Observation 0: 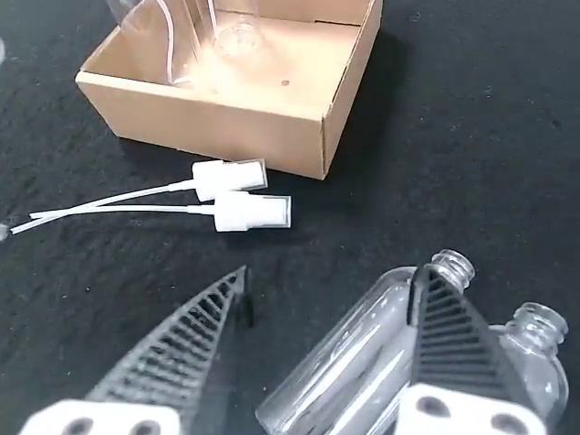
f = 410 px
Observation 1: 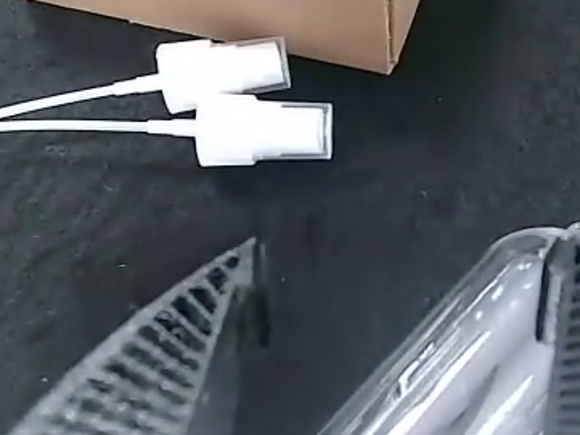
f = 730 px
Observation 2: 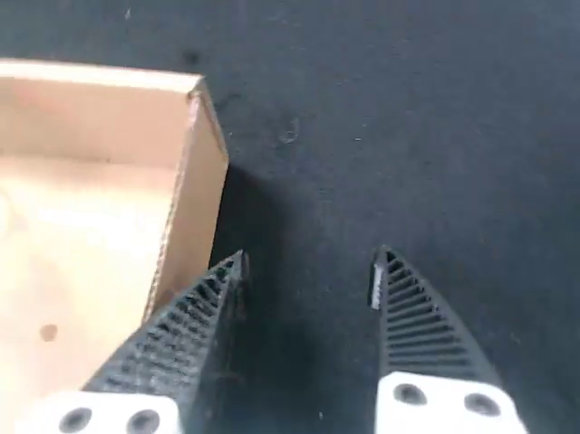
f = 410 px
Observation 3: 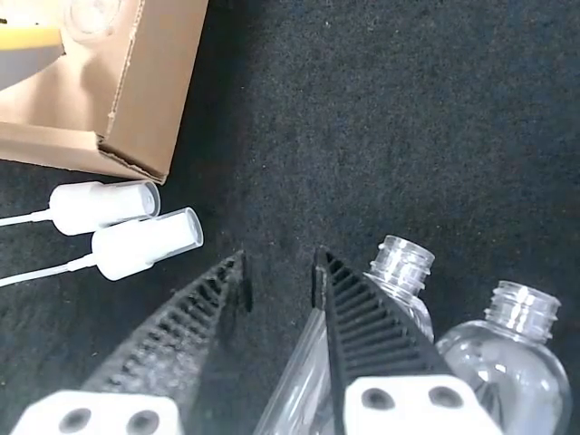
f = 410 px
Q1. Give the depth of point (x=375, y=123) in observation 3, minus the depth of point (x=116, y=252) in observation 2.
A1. 3.5 cm

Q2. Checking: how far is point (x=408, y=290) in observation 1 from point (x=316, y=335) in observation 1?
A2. approx. 2.9 cm

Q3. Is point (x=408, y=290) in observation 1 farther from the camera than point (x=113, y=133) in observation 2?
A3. yes

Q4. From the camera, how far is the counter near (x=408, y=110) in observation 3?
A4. approx. 20.1 cm

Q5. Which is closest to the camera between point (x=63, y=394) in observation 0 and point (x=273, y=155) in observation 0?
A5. point (x=63, y=394) in observation 0

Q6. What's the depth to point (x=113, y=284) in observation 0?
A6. approx. 22.3 cm

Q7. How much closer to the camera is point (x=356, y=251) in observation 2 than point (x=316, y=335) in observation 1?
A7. 3.9 cm

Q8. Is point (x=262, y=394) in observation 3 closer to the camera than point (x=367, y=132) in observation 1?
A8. yes

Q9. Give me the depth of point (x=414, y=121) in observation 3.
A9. approx. 19.9 cm

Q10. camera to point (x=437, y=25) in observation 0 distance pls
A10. approx. 30.5 cm

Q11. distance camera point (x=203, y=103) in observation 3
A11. approx. 22.3 cm

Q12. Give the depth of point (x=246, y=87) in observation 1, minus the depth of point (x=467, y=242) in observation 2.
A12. 6.5 cm

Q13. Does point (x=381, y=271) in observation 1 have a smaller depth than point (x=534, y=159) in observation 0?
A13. yes

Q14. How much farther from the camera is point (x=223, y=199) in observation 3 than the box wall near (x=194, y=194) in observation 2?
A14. 6.9 cm

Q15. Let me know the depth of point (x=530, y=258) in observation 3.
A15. approx. 17.8 cm

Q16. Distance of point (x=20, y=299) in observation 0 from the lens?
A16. approx. 22.4 cm

